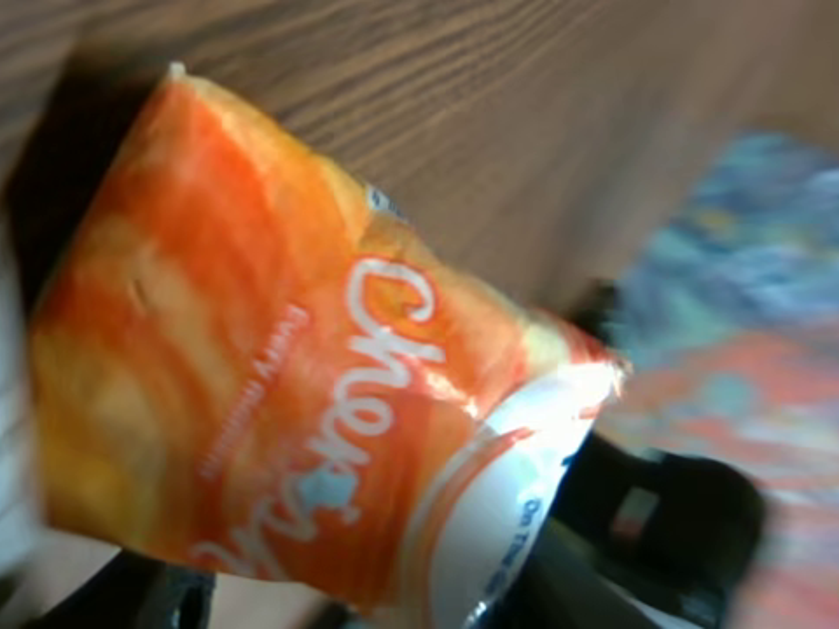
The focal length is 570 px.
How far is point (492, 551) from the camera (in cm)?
6.4
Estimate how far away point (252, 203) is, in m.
0.06
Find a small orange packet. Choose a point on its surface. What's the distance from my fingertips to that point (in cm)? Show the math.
Where the fingertips would meet: pixel (330, 517), depth: about 9.5 cm
Small orange packet: pixel (317, 413), depth: about 6.3 cm
Ahead = object depth - fingertip depth = 6.3 - 9.5 = -3.2 cm
Right of the fingertips: about -0.1 cm
Down from the fingertips: about -2.3 cm
Distance = sqrt(ahead^2 + right^2 + down^2) = sqrt((-3.2)^2 + (-0.1)^2 + (-2.3)^2) = 3.9 cm
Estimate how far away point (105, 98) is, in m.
0.07
